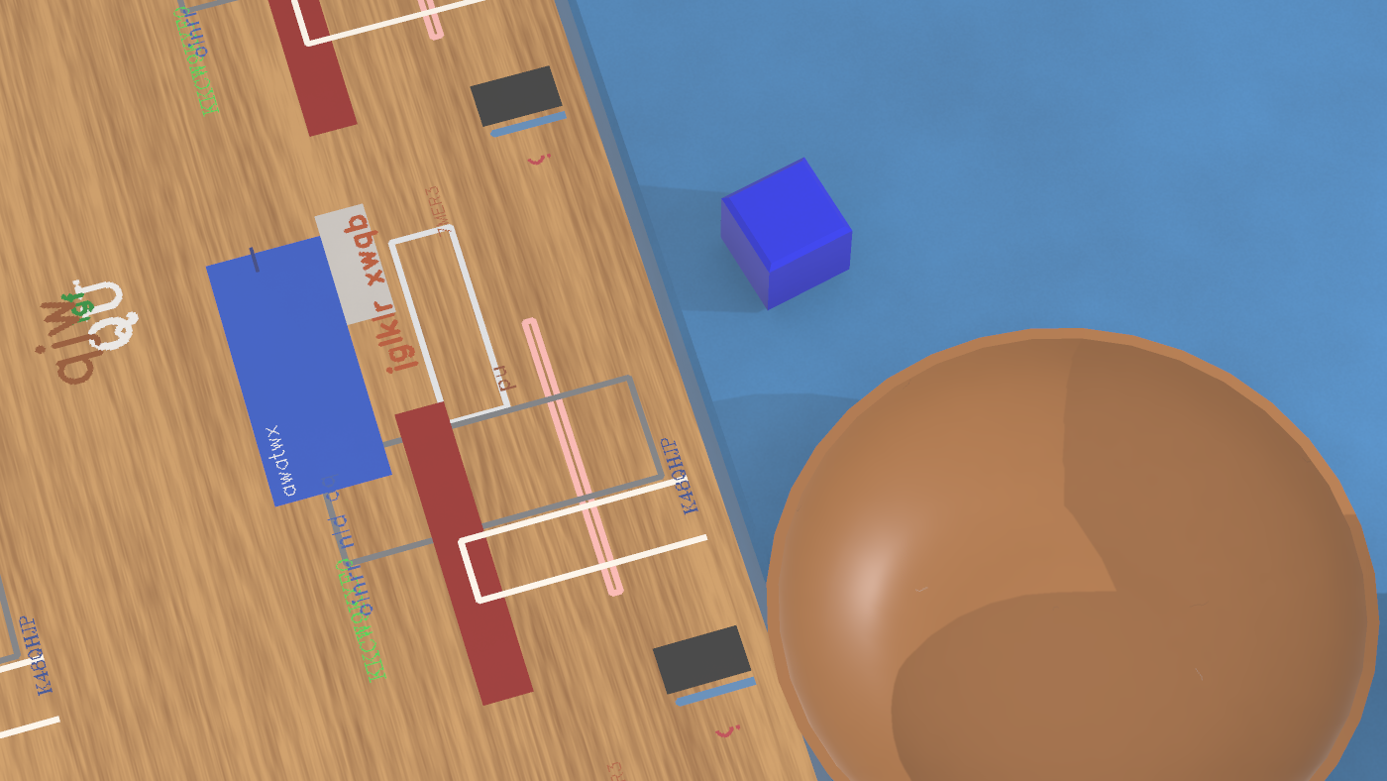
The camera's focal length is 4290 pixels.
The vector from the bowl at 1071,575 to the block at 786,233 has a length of 0.117 m.
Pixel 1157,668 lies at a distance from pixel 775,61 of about 0.205 m.
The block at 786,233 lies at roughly 1.131 m from the camera.
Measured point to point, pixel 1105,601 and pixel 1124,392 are 0.054 m apart.
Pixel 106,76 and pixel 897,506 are 0.913 m apart.
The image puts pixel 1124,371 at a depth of 1.110 m.
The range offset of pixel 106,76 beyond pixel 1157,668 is 0.847 m.
